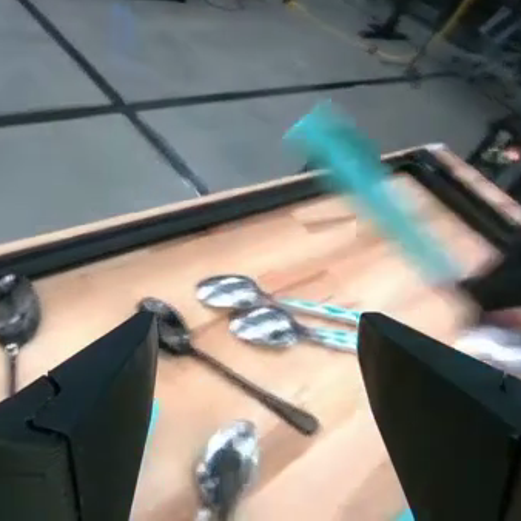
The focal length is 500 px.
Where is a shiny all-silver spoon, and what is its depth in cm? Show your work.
Location: (227, 467)
Endpoints: (196, 470), (256, 470)
Apparent span = 256 - 196 = 60 px
Actual span ~ 4.3 cm
Depth = focal length * actual span / apparent span = 500 * 4.3 / 60 = 35.8 cm
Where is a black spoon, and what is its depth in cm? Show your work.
Location: (174, 335)
Endpoints: (138, 306), (302, 432)
Apparent span = sqrt((302 - 138)**2 + (432 - 306)**2) = 207 px
Actual span ~ 16.2 cm
Depth = focal length * actual span / apparent span = 500 * 16.2 / 207 = 39.1 cm
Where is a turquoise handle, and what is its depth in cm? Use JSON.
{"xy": [319, 310], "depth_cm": 48.5}
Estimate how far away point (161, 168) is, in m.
1.98
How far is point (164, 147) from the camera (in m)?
2.09
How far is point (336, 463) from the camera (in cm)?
38.1
